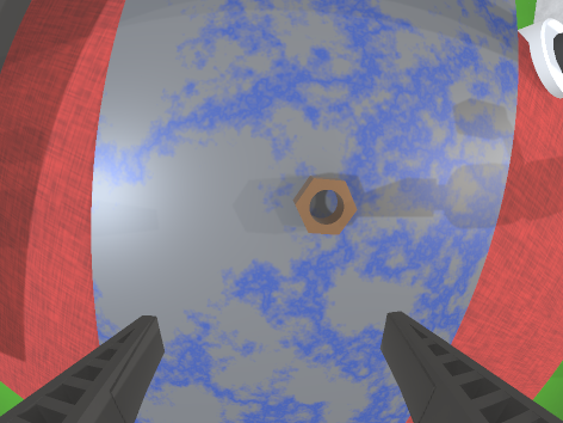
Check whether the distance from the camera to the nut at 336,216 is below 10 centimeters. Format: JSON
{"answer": false}
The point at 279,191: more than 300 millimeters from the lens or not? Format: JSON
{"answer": false}
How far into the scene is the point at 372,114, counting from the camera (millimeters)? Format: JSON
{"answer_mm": 211}
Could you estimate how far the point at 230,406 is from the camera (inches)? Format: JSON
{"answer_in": 10.3}
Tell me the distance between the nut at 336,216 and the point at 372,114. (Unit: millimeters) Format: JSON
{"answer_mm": 84}
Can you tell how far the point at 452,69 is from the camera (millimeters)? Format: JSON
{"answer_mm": 205}
